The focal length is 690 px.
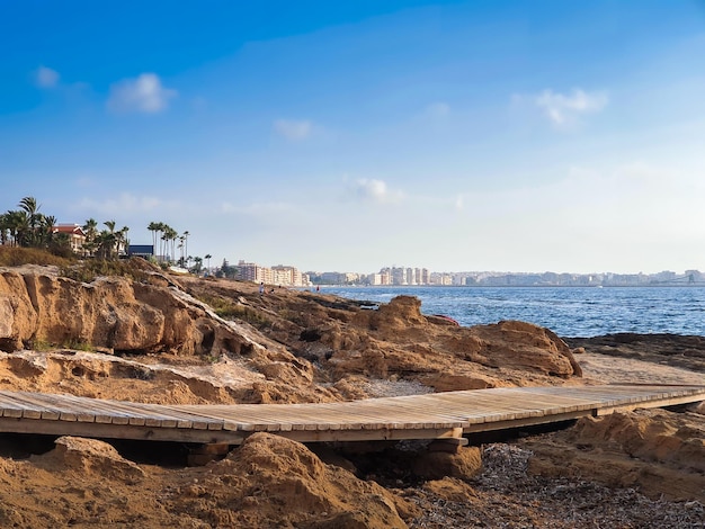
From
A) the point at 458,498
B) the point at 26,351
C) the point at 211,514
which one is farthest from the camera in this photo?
the point at 26,351

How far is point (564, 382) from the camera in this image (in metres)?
17.8

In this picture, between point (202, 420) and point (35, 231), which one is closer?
point (202, 420)

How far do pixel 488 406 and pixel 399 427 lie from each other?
2.64 m

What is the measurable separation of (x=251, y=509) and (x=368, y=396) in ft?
26.2

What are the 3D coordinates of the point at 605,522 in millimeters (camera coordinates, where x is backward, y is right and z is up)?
(-7023, 2571, -2629)

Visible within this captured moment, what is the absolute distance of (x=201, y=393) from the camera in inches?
472

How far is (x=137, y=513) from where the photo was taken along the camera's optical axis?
5.64 meters

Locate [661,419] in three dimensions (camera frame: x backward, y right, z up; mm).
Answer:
(-10844, 4854, -2432)

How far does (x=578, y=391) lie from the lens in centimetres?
1359

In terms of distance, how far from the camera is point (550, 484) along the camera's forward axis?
8.26m

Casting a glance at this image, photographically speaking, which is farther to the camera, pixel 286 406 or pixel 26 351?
pixel 26 351

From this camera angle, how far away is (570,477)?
8383 mm

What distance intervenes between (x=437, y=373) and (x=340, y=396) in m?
3.65

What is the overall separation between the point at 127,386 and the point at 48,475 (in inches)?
212

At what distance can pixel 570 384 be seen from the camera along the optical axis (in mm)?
17547

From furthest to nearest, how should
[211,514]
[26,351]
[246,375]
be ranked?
[246,375] → [26,351] → [211,514]

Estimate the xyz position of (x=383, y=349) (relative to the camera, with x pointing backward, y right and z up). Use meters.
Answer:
(-17.38, 0.78, -2.14)

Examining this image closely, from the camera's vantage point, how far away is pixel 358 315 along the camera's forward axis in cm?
2214

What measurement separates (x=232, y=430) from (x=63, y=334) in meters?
6.60

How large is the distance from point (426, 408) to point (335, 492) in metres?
3.99

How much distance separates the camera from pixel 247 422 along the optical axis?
8047 mm

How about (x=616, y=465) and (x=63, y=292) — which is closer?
(x=616, y=465)
